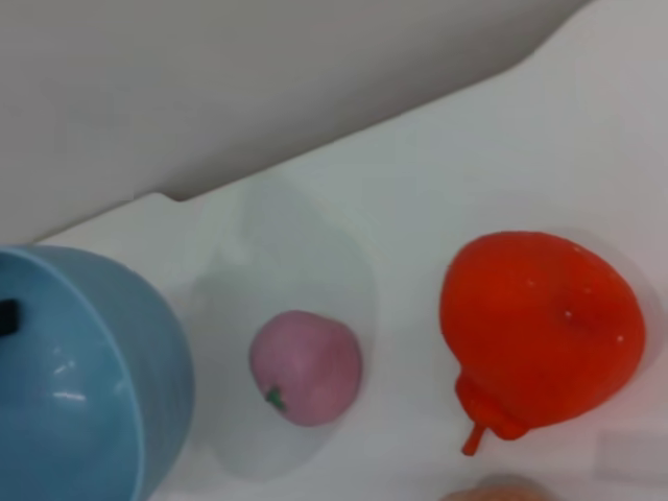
Operator: Looking at the picture, what's the actual width of the red pear-shaped fruit at x=544, y=326?
Robot: 7.4 cm.
Operator: The pink ball width?
Robot: 6.4 cm.
Operator: How distant is the pink ball at x=305, y=354 from the blue bowl at x=98, y=383?
Robot: 11.8 cm.
Operator: What distance is the pink ball from the camera at?
Robot: 33.0 cm.
